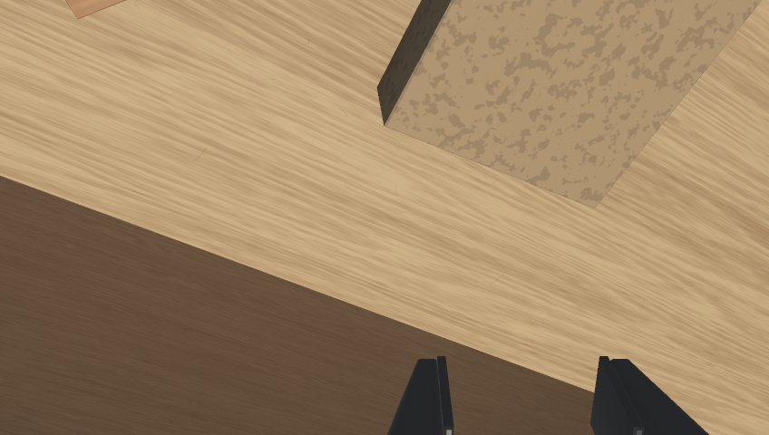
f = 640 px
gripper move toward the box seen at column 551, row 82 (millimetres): right 28, then up 43, then forward 116
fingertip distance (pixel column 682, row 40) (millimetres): 149
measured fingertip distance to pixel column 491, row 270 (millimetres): 189
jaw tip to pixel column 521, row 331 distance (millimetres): 222
